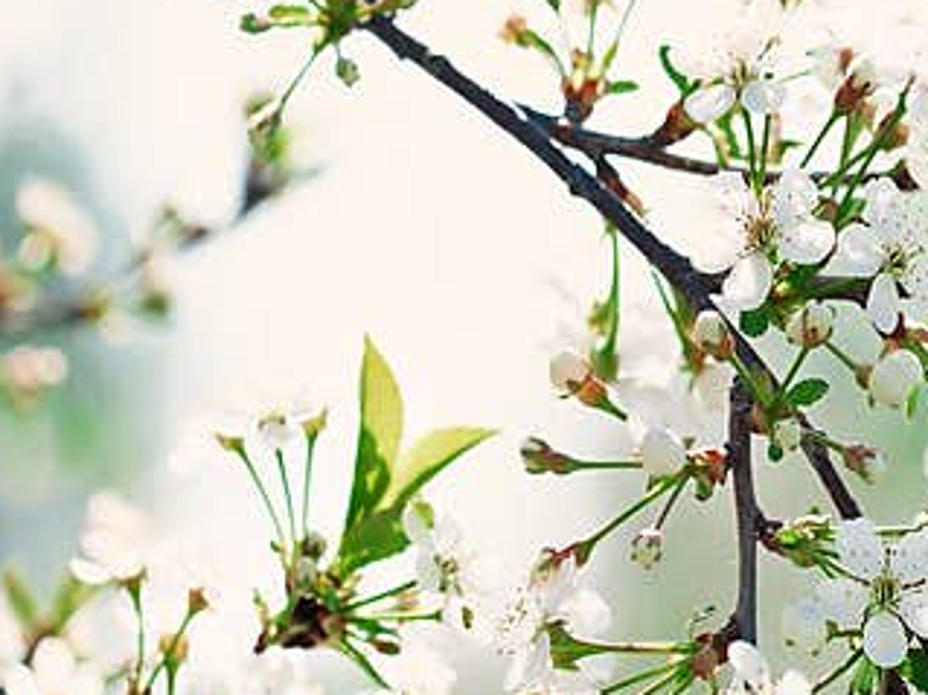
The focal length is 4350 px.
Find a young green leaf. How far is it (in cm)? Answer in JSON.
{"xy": [373, 434], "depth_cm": 61.3}
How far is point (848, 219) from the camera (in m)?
0.554
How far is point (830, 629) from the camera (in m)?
0.547
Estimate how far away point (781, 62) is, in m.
0.553
